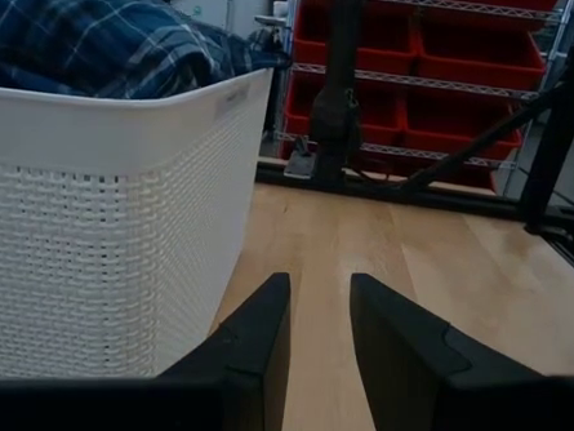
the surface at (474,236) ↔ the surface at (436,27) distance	173 centimeters
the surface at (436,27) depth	203 centimeters
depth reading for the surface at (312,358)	35 centimeters
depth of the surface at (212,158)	24 centimeters
